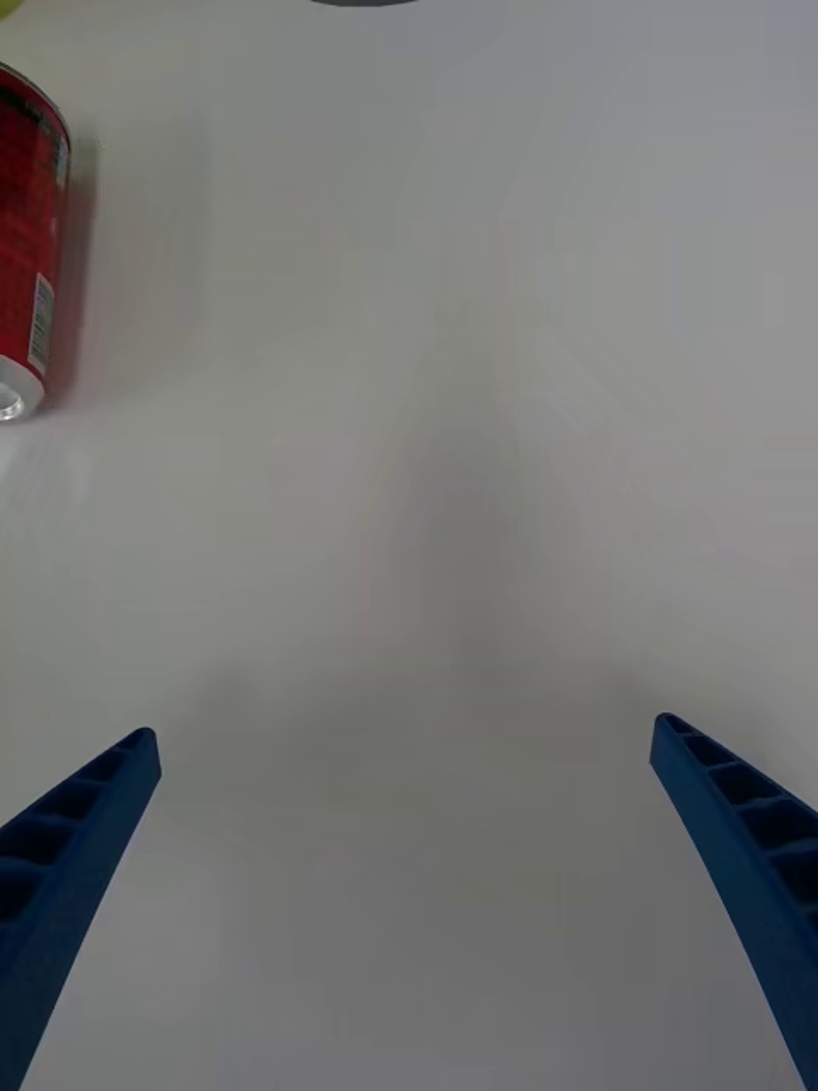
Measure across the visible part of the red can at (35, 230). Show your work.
Physical span: about 10.6 cm
Edge pixels: (35, 86), (35, 409)
Apparent span = 409 - 86 = 323 px
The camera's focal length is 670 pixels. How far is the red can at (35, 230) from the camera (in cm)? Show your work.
Depth = focal length * physical span / apparent span = 670 * 10.6 / 323 = 22.0 cm
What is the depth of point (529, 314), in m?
0.22
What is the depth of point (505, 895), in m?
0.18
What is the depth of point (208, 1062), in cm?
17.5
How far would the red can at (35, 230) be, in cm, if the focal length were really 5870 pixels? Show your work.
Depth = focal length * physical span / apparent span = 5870 * 10.6 / 323 = 192.6 cm
